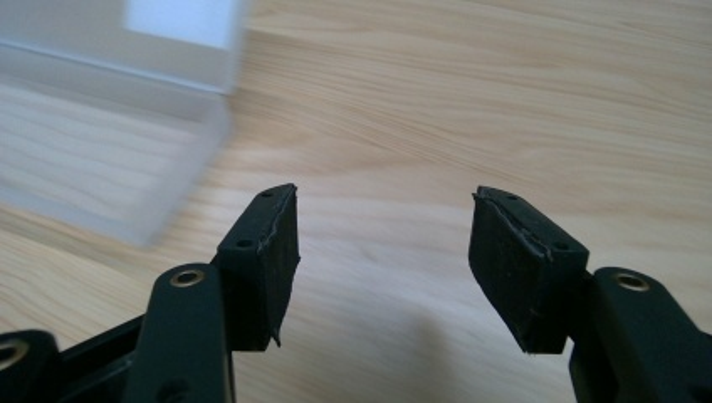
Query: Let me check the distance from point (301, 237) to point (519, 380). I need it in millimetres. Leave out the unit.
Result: 90
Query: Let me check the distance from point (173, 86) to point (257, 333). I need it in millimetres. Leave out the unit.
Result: 150
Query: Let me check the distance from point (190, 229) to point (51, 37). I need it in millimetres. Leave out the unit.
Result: 136
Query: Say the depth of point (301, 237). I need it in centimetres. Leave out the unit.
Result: 14.4
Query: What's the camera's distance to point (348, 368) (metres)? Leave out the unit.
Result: 0.118
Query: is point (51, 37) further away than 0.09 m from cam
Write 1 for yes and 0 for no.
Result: 1
